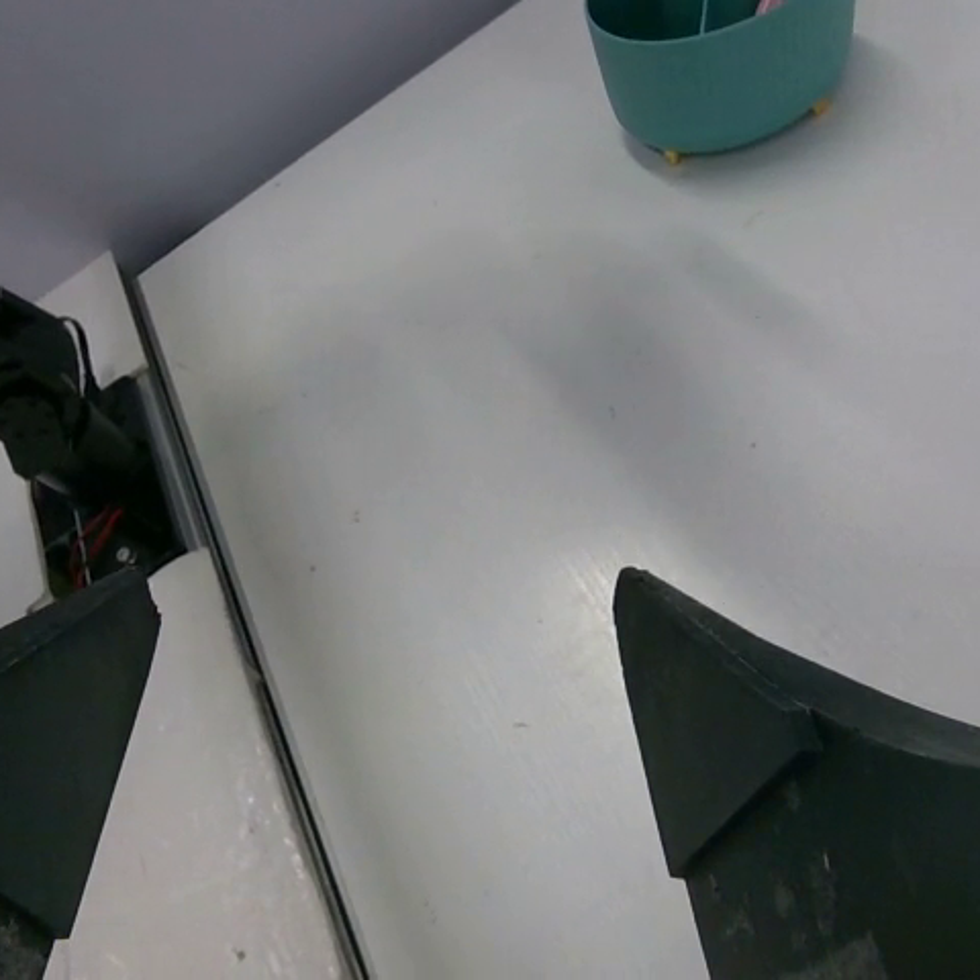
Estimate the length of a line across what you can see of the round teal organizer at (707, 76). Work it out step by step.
Actual size ≈ 13.5 cm
Opposite edges: (605, 80), (838, 80)
Apparent size = 838 − 605 = 233 px
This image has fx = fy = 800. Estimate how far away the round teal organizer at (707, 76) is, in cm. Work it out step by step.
Distance from the camera = focal length × actual size ÷ apparent size = 800 × 13.5 ÷ 233 = 46.4 cm
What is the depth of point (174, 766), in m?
0.436
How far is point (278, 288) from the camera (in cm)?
63.1
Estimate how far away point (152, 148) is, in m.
0.726
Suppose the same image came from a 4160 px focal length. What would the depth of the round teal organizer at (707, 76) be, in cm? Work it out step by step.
Distance from the camera = focal length × actual size ÷ apparent size = 4160 × 13.5 ÷ 233 = 241.0 cm
